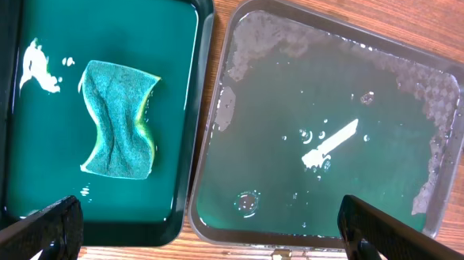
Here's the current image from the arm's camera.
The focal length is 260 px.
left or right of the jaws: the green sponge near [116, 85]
Going by the photo, left.
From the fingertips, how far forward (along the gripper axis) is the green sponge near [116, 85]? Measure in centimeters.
About 16.1 cm.
